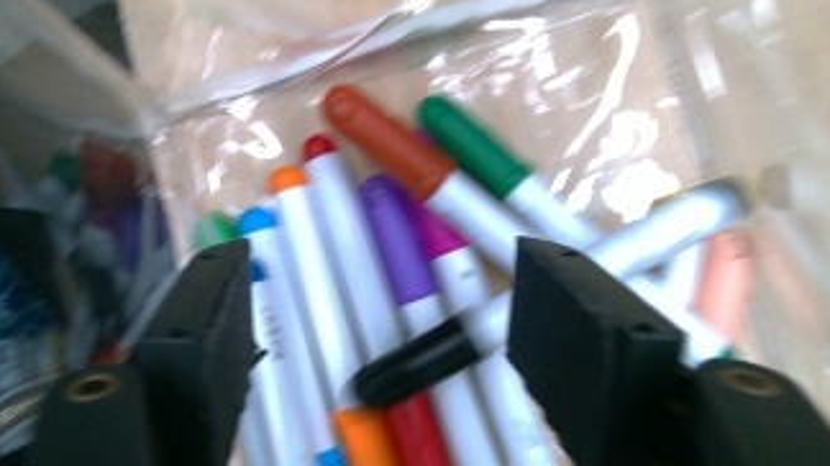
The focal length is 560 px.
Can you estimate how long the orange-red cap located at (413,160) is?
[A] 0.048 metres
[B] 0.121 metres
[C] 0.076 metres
A
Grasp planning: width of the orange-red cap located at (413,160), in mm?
14 millimetres
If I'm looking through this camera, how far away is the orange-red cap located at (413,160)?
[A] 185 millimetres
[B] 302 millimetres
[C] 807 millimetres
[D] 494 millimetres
A
